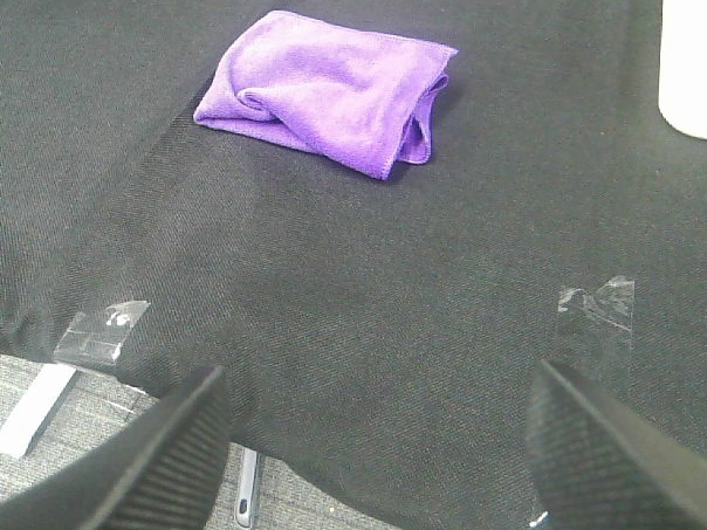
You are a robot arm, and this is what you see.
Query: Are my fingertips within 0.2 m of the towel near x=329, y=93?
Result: No
